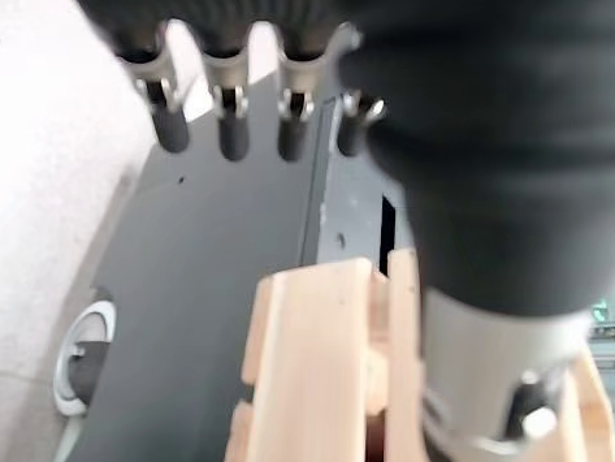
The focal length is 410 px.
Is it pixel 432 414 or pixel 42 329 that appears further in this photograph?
pixel 42 329

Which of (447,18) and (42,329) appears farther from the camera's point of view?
(42,329)

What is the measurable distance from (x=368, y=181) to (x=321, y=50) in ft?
1.004

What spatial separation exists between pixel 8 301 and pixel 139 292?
206mm

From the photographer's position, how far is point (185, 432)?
27.4cm

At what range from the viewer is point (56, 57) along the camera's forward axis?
66.0 cm

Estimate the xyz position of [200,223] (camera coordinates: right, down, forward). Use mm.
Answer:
(-114, -8, 431)

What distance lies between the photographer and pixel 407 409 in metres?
0.141

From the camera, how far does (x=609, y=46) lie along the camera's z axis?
0.047 meters

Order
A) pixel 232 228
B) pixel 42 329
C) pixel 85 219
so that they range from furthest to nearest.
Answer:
pixel 85 219
pixel 42 329
pixel 232 228

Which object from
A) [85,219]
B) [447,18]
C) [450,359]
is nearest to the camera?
[447,18]

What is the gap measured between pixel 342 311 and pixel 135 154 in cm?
67.7

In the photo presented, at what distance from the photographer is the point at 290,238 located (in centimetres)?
32.9

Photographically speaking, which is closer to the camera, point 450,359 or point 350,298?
point 450,359

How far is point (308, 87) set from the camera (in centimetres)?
14.1

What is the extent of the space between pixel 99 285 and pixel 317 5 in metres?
0.510

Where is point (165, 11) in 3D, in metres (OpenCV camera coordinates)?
(-0.027, -0.041, 0.081)

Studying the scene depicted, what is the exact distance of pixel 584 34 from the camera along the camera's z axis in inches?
1.84

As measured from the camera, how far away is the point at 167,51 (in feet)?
0.391

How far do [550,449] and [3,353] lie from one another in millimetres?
566

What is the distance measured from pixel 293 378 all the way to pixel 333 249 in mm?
168

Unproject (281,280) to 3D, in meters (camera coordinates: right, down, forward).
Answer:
(-0.013, 0.025, 0.202)

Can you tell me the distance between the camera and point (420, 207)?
0.063m
